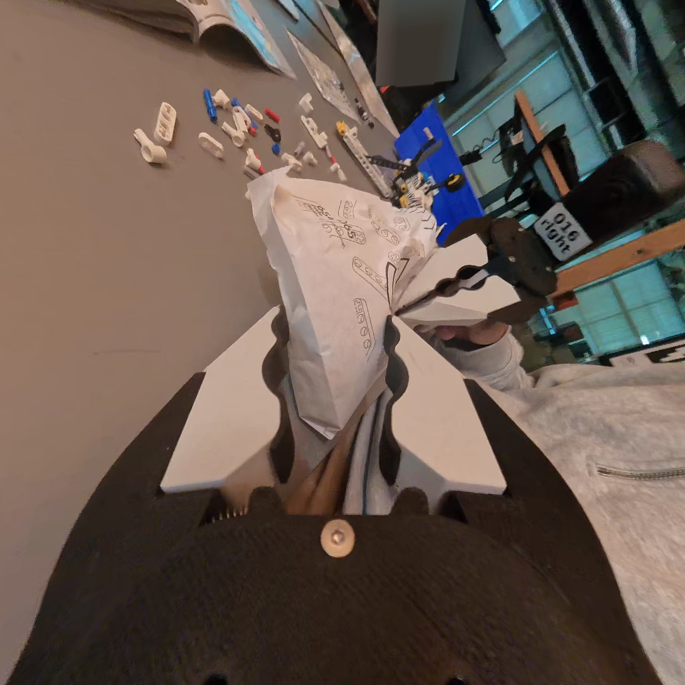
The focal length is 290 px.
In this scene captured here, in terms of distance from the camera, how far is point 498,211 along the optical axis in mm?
2492

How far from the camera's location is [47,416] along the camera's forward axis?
0.09 m

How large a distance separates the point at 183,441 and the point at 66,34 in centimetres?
20.4

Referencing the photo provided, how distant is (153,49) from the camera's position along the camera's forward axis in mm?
178

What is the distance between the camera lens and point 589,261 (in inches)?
95.33

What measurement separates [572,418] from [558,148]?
70.93 inches

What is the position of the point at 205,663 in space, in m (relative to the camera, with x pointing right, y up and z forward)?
(-0.018, -0.042, 0.038)

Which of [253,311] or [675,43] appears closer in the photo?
[253,311]

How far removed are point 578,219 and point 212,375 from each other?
0.862 feet

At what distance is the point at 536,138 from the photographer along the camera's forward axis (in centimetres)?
147.1

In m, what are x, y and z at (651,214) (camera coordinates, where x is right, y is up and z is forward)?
(0.185, 0.076, 0.172)

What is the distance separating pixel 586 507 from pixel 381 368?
0.18 metres

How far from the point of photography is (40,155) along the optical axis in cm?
10.9

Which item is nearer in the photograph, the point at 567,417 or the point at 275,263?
the point at 275,263

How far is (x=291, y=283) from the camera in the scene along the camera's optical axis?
0.12 m

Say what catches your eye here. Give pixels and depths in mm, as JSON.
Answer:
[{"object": "partly built model", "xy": [415, 185], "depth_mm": 421}, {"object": "grey table", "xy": [111, 259], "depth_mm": 115}]

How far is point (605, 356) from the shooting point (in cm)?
84.1
